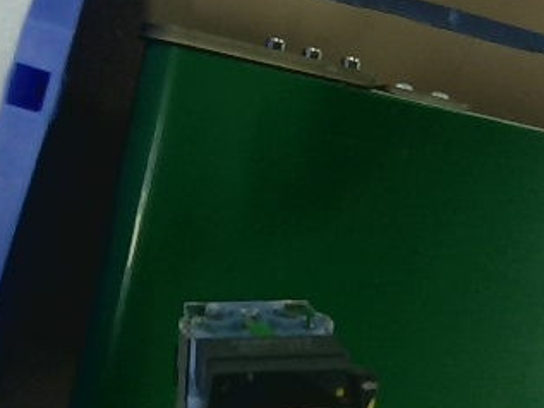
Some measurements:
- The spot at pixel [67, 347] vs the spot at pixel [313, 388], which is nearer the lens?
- the spot at pixel [313, 388]
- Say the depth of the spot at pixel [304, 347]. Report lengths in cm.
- 17.7 centimeters
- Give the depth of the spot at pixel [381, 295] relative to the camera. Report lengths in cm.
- 28.1 centimeters
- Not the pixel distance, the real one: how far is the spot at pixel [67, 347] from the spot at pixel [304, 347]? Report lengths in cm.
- 17.2 centimeters
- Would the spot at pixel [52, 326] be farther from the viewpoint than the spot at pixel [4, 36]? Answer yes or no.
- yes
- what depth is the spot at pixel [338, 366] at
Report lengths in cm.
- 16.8 centimeters
